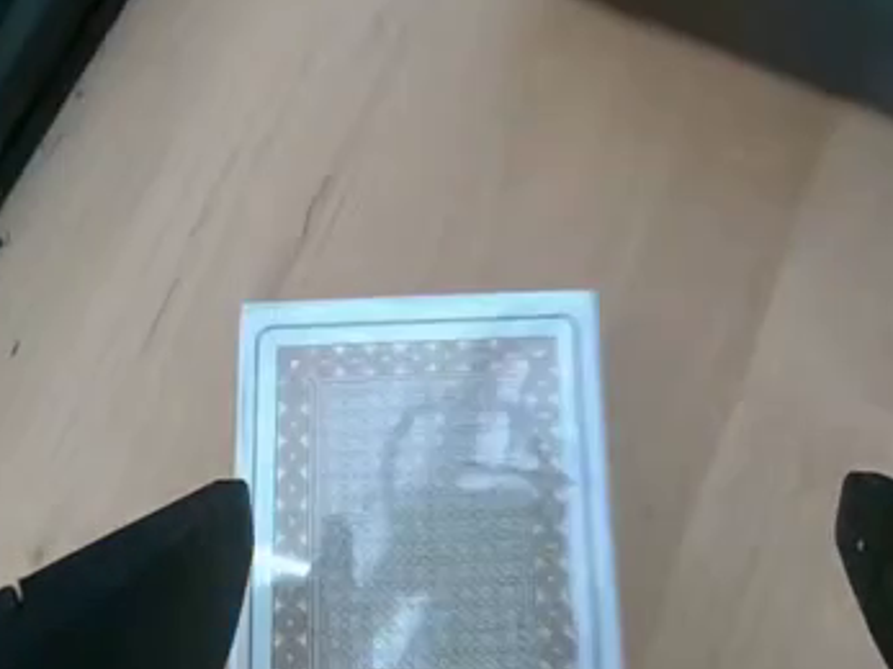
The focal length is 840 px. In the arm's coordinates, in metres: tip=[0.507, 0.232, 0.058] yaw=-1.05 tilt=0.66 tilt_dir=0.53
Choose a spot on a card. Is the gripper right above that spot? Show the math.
Card: at (423, 541)
Spot straight below the gripper: (525, 530)
Gap right in the picture ~ -0.017 m
Gap up in the picture ~ -0.002 m
Picture right, in the arm's axes = (cos(yaw), sin(yaw)) = (cos(-1.05), sin(-1.05)) = (0.498, -0.867)
Picture up, in the arm's axes = (-sin(yaw), cos(yaw)) = (0.867, 0.498)
Move = gap right * picture right + gap up * picture up = -0.017 * (0.498, -0.867) + (-0.002) * (0.867, 0.498) = (-0.010, 0.014) m
New position = tip + move = (0.507, 0.232) + (-0.010, 0.014) = (0.497, 0.246) m
Distance to move = sqrt((-0.010)**2 + 0.014**2) = 0.017 m
Lined up (within 0.02 m)? 0.017 < 0.02, so yes
